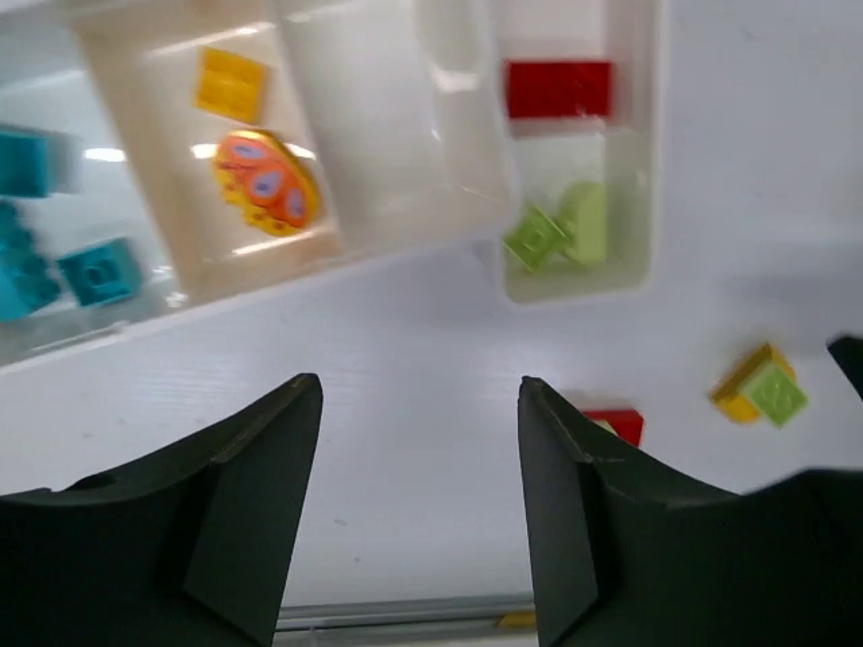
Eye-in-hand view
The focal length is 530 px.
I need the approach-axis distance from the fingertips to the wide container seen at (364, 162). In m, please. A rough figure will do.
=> roughly 0.20 m
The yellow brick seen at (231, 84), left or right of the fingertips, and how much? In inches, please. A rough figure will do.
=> 4 in left
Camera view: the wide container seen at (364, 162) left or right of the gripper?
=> left
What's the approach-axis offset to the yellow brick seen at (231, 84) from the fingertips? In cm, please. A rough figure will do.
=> roughly 20 cm
